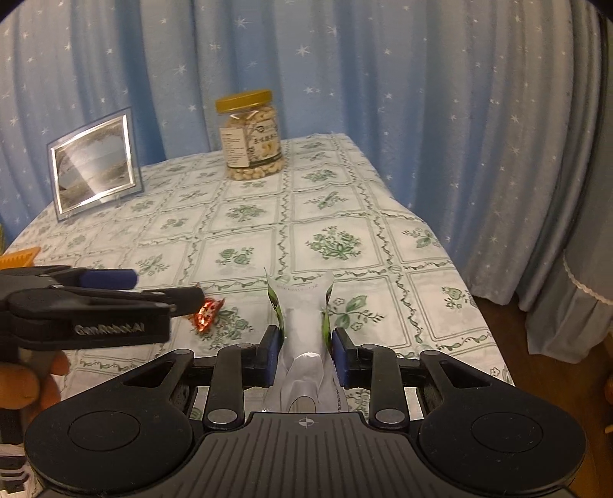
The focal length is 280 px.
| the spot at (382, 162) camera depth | 30.2 inches |
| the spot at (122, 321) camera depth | 4.3 inches |
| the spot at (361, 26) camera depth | 20.4 inches |
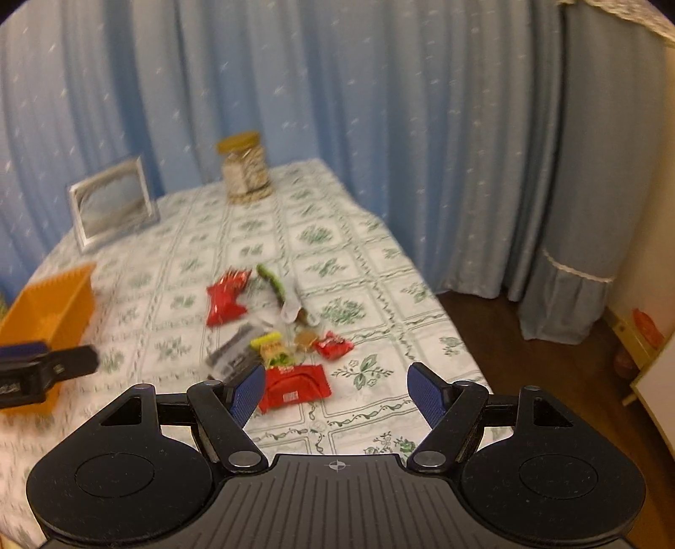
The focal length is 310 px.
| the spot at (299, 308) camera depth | 12.9 inches |
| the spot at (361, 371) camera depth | 11.3 inches |
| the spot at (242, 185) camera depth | 23.7 inches |
